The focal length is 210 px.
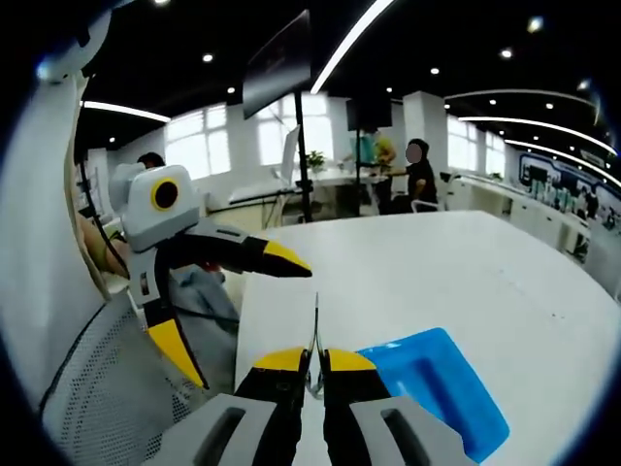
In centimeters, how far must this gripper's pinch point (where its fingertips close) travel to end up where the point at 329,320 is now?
18.3

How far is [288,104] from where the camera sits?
11.175ft

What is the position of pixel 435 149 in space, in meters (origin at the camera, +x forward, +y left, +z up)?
(3.146, -2.381, 1.957)

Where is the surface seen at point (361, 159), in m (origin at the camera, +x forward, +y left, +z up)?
(1.687, -0.433, 0.814)

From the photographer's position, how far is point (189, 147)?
3.34 metres

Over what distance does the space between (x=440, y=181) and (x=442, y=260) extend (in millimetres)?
3377

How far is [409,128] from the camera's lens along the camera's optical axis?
10.949 ft

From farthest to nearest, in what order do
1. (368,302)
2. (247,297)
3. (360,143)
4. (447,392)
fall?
1. (360,143)
2. (247,297)
3. (368,302)
4. (447,392)

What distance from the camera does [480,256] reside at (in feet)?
1.40

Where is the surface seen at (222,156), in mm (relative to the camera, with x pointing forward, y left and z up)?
(3610, 1865, 1917)

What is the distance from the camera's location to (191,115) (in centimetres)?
303.7

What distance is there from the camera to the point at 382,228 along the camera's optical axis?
637 mm

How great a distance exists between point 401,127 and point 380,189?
2.86 m

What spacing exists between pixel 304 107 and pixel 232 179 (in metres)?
2.13

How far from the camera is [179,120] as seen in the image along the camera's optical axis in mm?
3012

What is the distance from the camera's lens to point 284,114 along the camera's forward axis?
11.420 feet

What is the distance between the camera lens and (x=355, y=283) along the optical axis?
384mm

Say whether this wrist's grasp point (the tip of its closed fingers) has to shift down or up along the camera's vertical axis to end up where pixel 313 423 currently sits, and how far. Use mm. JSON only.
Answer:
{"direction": "down", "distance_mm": 119}

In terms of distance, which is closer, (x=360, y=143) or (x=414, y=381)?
(x=414, y=381)

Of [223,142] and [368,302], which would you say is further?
[223,142]

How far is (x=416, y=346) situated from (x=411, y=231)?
48.8 centimetres

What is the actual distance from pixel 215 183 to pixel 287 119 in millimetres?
1996

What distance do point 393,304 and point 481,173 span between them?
250.78 inches

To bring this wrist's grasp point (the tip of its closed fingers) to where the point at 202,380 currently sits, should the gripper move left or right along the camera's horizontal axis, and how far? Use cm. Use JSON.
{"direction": "left", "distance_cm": 6.8}

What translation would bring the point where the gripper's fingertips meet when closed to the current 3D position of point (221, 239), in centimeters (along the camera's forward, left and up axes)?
(5.0, 8.8, 7.2)

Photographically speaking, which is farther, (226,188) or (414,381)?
(226,188)

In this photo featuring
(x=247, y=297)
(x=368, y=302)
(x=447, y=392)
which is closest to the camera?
(x=447, y=392)
